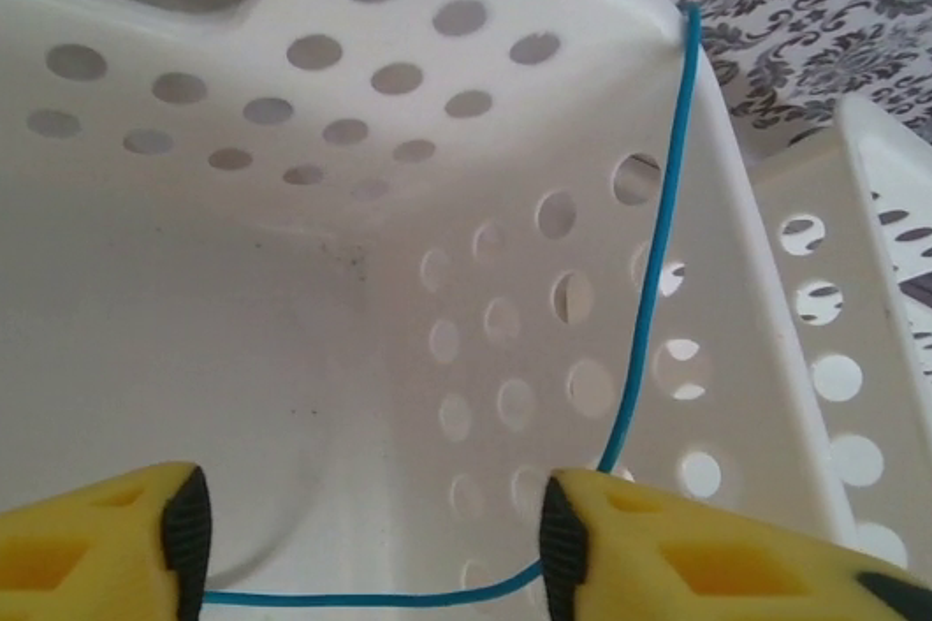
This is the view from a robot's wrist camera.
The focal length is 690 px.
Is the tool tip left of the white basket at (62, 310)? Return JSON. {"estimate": false}
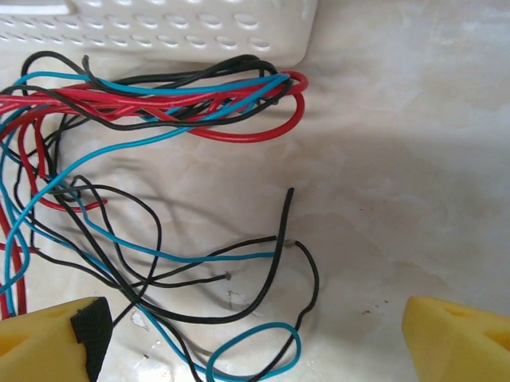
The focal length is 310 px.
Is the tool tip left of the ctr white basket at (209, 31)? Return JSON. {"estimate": false}
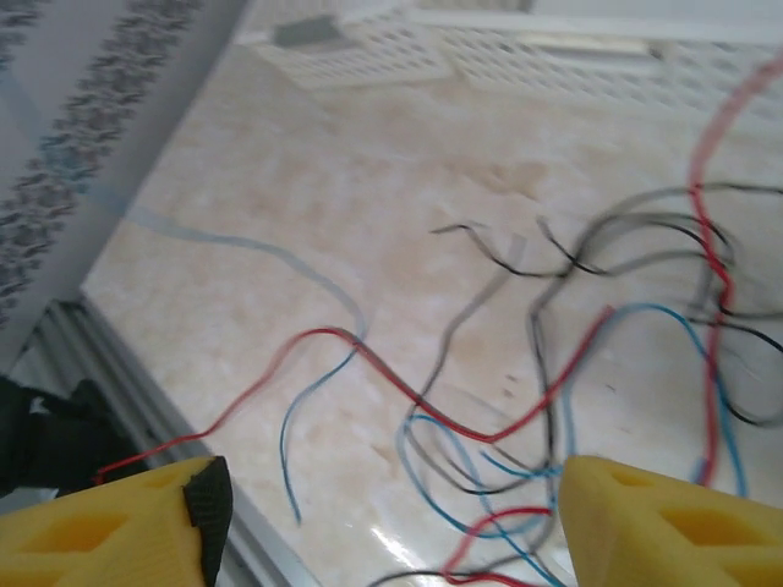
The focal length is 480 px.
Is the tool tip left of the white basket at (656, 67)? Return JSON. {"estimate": true}
